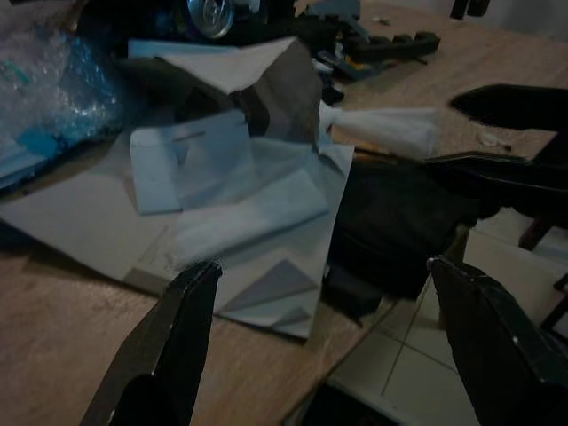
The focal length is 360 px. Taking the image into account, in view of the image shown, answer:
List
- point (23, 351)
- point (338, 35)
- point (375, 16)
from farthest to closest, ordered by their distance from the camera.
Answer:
point (375, 16)
point (338, 35)
point (23, 351)

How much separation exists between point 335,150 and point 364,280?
0.10 m

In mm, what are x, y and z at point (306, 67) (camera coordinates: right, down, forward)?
(11, -95, 240)

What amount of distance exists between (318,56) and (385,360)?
0.72 m

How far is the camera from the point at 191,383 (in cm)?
8.2

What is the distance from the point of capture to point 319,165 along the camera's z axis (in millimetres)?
255

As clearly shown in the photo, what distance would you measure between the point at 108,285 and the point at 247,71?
0.483 ft

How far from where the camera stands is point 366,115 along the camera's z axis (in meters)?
0.29

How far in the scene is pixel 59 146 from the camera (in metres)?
0.27

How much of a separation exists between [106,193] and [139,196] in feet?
0.09

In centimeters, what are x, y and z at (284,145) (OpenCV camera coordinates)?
(-0.4, -4.8, 26.2)

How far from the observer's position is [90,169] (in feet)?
0.88

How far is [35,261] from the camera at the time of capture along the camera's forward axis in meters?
0.22

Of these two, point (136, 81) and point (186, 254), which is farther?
point (136, 81)

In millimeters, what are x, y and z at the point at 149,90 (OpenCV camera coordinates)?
(-125, -108, 321)

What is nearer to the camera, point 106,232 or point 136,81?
point 106,232

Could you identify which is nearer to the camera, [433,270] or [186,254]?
[433,270]

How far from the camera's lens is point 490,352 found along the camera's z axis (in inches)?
2.95

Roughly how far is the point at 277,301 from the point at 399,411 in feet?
2.45

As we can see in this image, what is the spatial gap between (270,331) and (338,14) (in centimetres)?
45.3

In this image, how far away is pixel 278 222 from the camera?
0.23 metres

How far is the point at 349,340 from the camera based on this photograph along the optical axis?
192 millimetres

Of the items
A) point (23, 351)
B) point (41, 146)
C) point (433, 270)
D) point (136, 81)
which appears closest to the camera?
point (433, 270)
